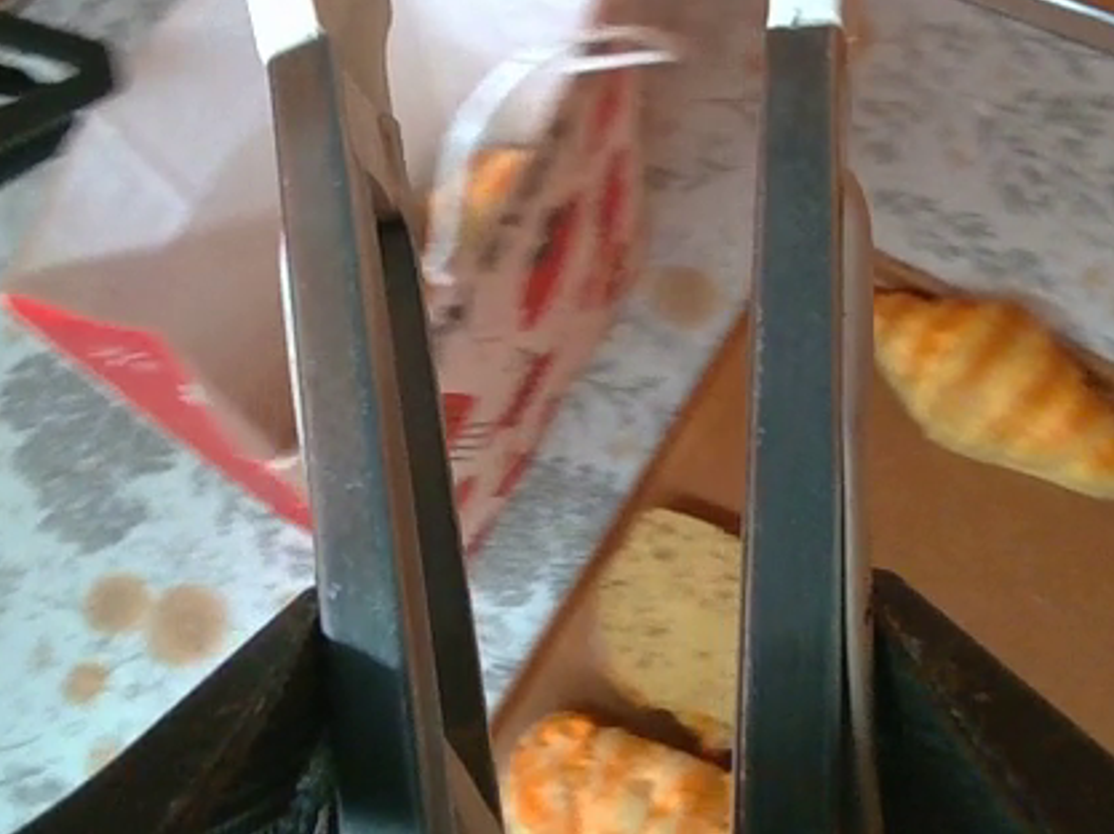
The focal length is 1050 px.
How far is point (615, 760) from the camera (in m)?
0.43
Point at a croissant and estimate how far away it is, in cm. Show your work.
Location: (976, 367)
Opposite edges: (988, 460), (1033, 317)
Span in the image = √((1033 − 988)² + (460 − 317)²) = 150 px
True span ≈ 7.1 cm
Depth = focal length × true span ÷ span in the image = 1050 × 7.1 ÷ 150 = 49.7 cm
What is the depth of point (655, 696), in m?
0.45
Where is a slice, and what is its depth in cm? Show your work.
Location: (671, 576)
Opposite edges: (664, 710), (671, 513)
Span in the image = √((671 − 664)² + (710 − 513)²) = 197 px
True span ≈ 8.6 cm
Depth = focal length × true span ÷ span in the image = 1050 × 8.6 ÷ 197 = 45.8 cm
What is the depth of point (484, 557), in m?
0.51
